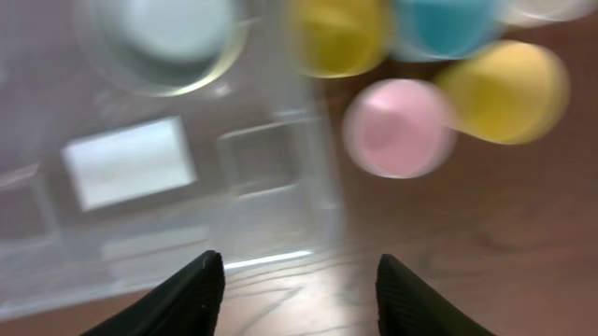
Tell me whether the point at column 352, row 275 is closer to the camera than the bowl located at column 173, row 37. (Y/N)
N.
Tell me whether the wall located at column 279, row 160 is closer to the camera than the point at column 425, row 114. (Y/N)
N.
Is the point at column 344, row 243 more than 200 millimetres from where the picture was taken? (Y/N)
Y.
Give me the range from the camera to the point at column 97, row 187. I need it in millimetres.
About 329 millimetres.
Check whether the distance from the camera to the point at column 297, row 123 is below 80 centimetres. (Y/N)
Y.
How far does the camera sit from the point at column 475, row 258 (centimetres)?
About 34.4 centimetres.
